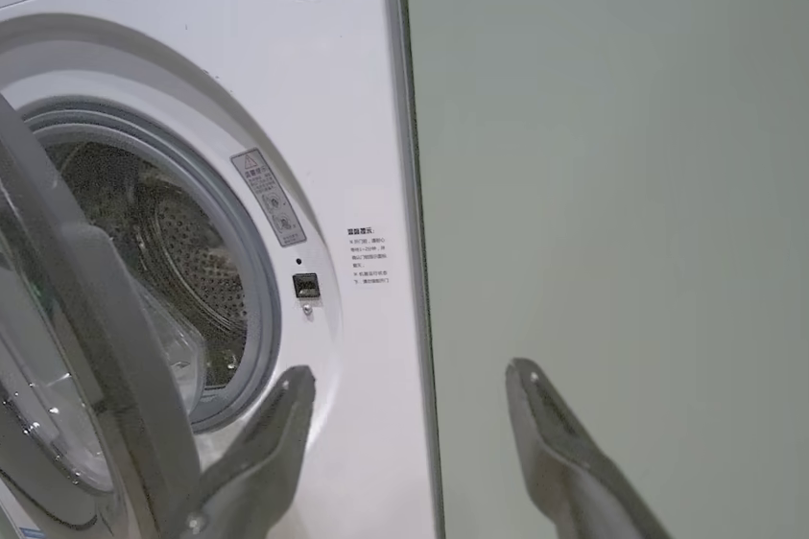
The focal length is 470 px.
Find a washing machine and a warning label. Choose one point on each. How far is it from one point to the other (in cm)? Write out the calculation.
Washing machine: at (113, 141), depth ≈ 38.8 cm
Warning label: at (249, 162), depth ≈ 37.9 cm
Gap across the image ≈ 12.0 cm
Depth gap = 38.8 - 37.9 = 0.9 cm
Total distance = √(gap across the image² + depth gap²) = √(12.0² + 0.9²) = 12.0 cm
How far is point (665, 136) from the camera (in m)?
0.311
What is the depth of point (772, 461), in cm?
40.4
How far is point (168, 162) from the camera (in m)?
0.388
